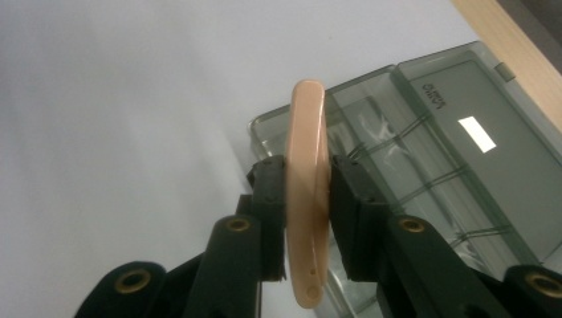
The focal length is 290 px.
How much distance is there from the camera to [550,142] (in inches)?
10.60

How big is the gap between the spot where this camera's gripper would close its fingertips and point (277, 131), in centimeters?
12.8

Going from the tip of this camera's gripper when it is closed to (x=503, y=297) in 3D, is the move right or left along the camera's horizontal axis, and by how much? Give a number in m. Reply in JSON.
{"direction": "right", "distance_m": 0.034}

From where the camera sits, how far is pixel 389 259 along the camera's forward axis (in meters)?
0.067

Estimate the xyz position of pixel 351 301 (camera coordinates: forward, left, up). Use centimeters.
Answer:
(20.3, -5.1, -10.1)

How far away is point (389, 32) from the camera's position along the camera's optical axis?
0.298 metres

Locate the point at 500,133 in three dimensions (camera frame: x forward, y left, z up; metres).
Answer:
(0.264, -0.203, 0.024)

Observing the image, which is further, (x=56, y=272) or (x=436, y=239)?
(x=56, y=272)

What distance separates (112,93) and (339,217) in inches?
8.66

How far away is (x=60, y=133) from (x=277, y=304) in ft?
0.658

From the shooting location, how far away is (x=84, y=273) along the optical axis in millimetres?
184

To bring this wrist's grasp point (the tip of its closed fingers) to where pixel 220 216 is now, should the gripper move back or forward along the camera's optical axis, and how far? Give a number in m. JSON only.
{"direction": "forward", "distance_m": 0.097}

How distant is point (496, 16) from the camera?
1.152 feet

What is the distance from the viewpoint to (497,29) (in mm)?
345

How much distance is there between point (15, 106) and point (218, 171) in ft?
0.519

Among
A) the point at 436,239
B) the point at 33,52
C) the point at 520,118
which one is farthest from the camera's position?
the point at 520,118

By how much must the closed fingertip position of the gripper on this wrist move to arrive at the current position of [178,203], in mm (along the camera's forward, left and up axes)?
(95, 83, -26)

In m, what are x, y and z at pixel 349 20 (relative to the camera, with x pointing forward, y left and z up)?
(0.295, -0.071, 0.142)

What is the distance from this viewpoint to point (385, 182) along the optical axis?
23.5 centimetres

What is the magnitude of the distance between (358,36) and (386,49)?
31mm

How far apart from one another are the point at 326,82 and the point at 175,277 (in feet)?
0.763

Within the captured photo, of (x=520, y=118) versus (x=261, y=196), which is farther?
(x=520, y=118)

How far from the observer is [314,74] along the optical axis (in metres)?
0.265

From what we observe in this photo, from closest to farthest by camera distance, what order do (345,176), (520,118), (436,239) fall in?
(436,239) → (345,176) → (520,118)

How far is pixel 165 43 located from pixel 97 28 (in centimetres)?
5.8

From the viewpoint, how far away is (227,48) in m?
0.260

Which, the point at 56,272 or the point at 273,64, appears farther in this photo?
the point at 273,64
